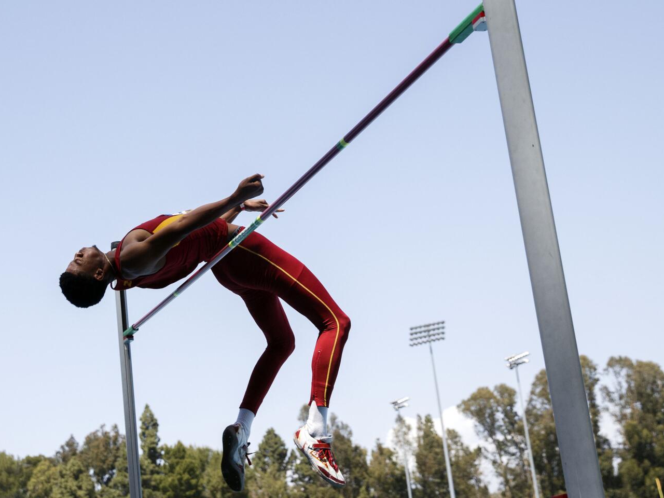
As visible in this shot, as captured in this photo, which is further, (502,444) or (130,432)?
(502,444)

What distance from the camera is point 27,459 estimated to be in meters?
32.5

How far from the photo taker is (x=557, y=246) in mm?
1601

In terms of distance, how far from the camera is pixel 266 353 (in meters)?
3.70

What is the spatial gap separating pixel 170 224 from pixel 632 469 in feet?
108

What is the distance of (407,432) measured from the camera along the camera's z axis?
108ft

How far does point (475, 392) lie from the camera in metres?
36.1

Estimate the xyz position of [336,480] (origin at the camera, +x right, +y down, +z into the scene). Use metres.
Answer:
(0.02, 0.96, 3.04)

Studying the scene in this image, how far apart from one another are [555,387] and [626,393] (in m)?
35.4

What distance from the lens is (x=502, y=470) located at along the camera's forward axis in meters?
34.2

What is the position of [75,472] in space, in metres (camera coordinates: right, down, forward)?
(-10.95, 9.56, 31.59)

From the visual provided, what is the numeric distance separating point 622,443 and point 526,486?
185 inches

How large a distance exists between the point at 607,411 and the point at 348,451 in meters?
12.1

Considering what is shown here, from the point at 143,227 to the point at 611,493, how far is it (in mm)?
32865

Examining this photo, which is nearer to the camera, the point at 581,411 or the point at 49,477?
the point at 581,411

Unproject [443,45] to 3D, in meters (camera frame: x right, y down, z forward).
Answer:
(0.31, -0.56, 2.01)

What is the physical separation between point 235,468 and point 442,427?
65.0ft

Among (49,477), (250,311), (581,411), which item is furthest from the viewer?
(49,477)

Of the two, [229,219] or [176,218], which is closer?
[176,218]

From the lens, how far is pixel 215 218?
113 inches

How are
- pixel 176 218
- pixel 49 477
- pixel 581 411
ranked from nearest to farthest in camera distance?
pixel 581 411 < pixel 176 218 < pixel 49 477

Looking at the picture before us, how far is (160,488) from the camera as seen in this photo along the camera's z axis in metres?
29.5

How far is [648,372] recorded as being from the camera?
1333 inches
